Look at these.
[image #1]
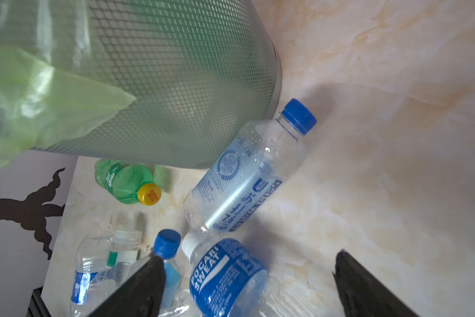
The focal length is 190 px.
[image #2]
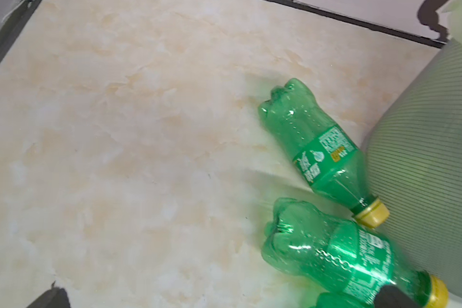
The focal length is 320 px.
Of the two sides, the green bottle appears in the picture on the right.
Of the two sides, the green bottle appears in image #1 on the left.
